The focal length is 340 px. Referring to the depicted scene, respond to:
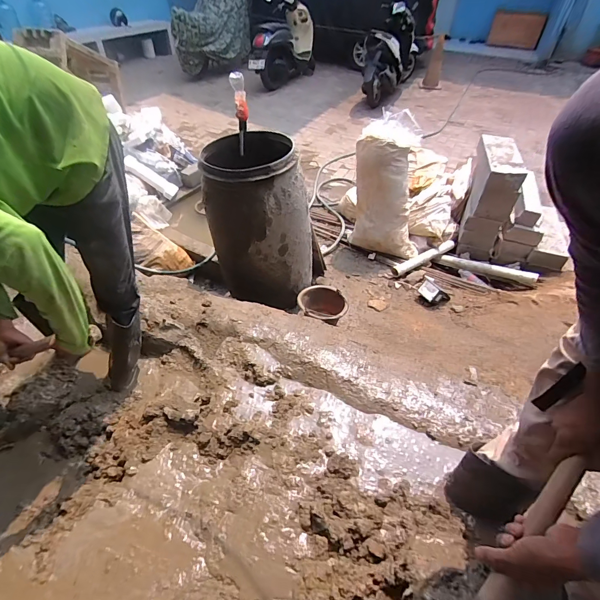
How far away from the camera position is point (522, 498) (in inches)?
29.51

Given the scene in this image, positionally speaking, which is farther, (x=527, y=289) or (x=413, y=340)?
(x=527, y=289)

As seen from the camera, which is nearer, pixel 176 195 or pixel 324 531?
pixel 324 531

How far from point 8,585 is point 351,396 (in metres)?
0.956

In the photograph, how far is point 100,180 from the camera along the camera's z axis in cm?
87.6

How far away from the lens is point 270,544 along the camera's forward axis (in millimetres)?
820

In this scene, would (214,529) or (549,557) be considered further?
(214,529)

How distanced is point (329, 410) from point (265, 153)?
4.089ft

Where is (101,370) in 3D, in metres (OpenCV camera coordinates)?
(-0.754, 0.267, 1.297)

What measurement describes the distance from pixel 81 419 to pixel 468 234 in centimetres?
224.0

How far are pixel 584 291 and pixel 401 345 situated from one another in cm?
124.7

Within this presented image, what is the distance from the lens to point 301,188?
152.5cm

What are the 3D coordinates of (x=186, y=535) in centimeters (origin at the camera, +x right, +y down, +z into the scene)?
(-27.8, 57.8, 84.2)

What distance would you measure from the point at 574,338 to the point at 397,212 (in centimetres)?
170.1

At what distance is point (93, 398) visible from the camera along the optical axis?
1.212m

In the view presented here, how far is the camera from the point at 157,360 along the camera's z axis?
1.302 m

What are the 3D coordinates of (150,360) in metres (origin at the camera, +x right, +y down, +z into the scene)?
(-0.575, 0.234, 1.315)

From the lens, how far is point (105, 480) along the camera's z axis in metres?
0.996

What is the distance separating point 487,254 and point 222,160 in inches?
68.74

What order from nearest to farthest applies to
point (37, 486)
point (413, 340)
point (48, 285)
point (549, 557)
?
point (549, 557) → point (48, 285) → point (37, 486) → point (413, 340)

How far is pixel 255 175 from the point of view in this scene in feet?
4.420

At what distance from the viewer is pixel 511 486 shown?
752 millimetres

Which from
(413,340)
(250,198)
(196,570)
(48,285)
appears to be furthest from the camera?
(413,340)
